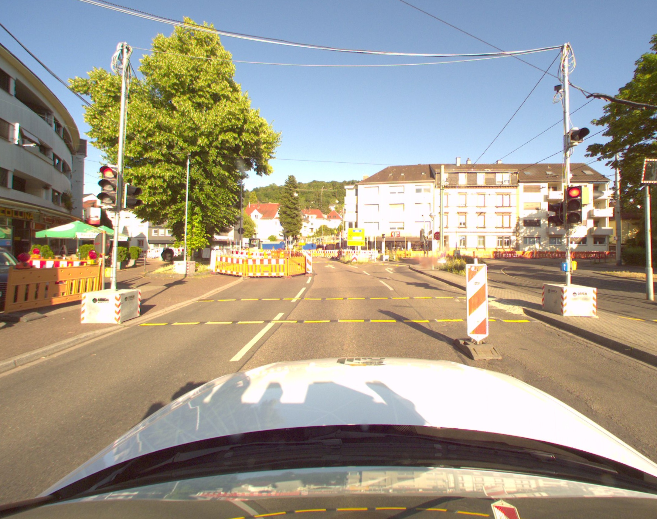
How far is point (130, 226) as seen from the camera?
6667 centimetres

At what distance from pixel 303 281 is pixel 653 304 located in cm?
1202

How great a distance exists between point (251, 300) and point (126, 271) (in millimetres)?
13963

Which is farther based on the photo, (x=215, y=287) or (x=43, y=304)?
(x=215, y=287)

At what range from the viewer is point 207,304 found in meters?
8.74

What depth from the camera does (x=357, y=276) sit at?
16238mm

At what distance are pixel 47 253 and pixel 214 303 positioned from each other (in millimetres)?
13993

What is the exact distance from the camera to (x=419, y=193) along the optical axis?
46288 mm

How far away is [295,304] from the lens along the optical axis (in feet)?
26.8

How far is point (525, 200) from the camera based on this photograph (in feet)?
143

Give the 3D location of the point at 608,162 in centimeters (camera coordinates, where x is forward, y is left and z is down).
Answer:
(1424, -1513, -516)

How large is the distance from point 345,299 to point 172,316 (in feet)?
14.4

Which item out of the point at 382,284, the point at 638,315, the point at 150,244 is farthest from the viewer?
the point at 150,244

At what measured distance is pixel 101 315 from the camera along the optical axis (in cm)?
669

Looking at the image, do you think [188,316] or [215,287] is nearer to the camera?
[188,316]

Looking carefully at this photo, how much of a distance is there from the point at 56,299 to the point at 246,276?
8.14m

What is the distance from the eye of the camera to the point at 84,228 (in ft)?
60.2

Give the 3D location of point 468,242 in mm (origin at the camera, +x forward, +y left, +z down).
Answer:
(45050, -22455, -2602)

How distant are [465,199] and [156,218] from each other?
4232cm

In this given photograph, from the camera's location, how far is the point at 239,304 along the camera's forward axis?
28.1ft

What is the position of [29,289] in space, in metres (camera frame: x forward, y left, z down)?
(7.32, 6.60, 0.63)

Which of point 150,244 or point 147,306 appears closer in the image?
point 147,306

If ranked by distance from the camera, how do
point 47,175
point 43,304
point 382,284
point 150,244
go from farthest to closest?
point 150,244 → point 47,175 → point 382,284 → point 43,304
